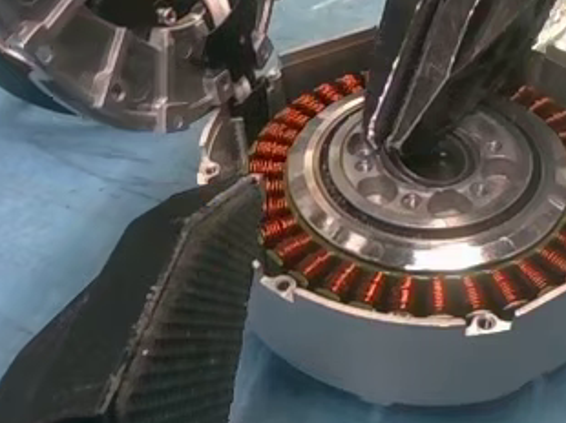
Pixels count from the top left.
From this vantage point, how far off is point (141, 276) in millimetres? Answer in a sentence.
The estimated depth of point (141, 276) from the camera is 76 mm.
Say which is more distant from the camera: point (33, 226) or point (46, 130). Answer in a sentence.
As for point (33, 226) and point (46, 130), the farther away is point (46, 130).
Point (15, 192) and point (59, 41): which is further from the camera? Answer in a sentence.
In terms of distance to the camera, between point (15, 192) and point (59, 41) the larger belongs to point (15, 192).
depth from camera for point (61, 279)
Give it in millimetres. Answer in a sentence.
As far as I can tell, point (61, 279) is 165 mm from the camera.
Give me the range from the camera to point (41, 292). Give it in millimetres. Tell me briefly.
In camera coordinates, point (41, 292) has a depth of 163 mm.
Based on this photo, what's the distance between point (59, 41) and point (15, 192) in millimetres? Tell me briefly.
As the crow flies, point (59, 41) to point (15, 192) is 83 mm.
